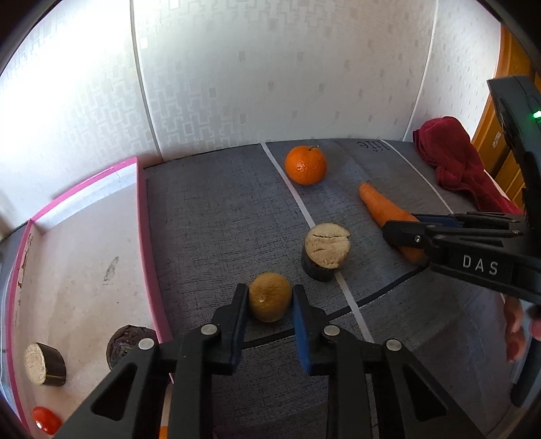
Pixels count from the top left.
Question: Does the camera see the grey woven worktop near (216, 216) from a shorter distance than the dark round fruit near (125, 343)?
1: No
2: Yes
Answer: 1

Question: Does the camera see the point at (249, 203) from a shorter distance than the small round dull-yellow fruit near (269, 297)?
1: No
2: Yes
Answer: 1

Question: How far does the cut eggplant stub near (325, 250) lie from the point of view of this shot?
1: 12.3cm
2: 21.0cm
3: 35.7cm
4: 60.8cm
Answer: 1

